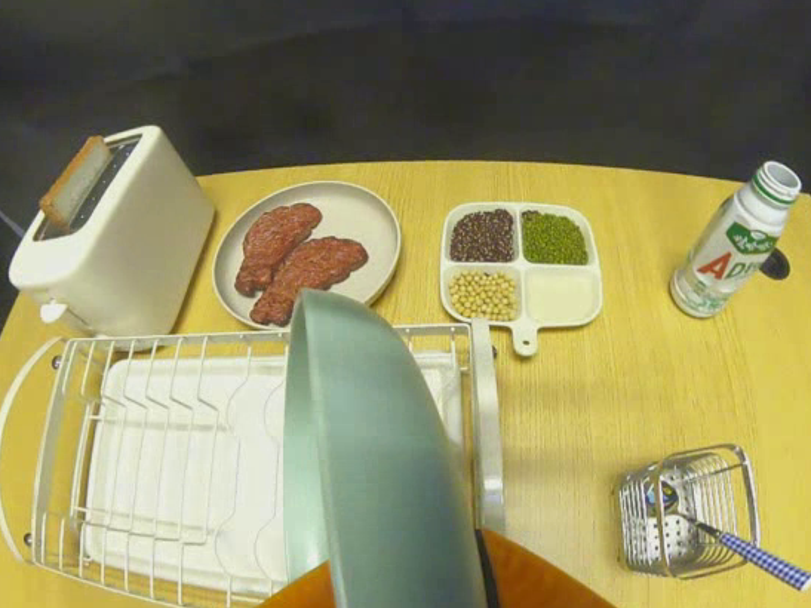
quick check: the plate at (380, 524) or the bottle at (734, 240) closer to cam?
plate
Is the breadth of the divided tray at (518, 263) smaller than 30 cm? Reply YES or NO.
YES
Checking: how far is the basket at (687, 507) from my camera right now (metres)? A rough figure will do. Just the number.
0.34
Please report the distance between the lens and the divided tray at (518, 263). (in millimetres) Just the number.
466
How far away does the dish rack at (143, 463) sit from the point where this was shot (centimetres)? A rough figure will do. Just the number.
38
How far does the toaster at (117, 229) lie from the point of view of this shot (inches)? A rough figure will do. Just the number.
14
